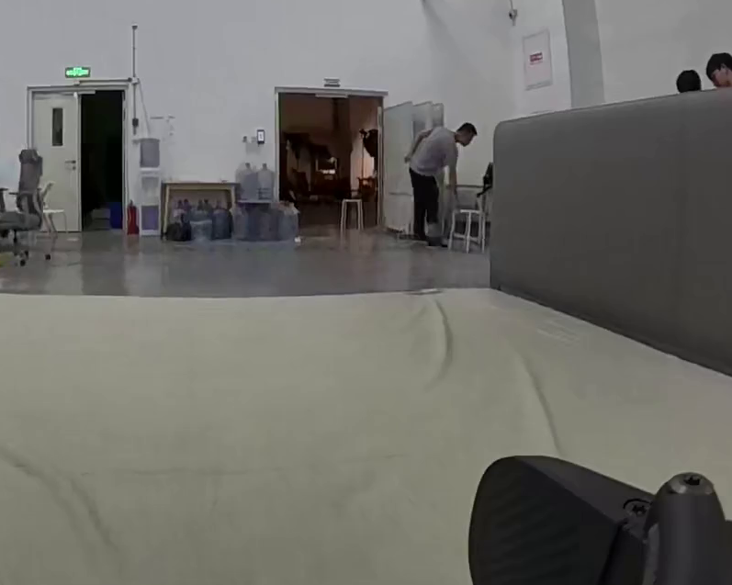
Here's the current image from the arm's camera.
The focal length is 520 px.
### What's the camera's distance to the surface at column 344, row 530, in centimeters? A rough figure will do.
50 centimeters

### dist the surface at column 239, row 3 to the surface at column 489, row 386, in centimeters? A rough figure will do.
707 centimeters

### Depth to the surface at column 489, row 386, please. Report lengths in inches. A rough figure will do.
35 inches

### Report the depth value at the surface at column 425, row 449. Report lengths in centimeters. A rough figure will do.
68 centimeters

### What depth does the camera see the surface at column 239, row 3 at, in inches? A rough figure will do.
250 inches

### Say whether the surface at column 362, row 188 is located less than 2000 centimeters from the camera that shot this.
yes

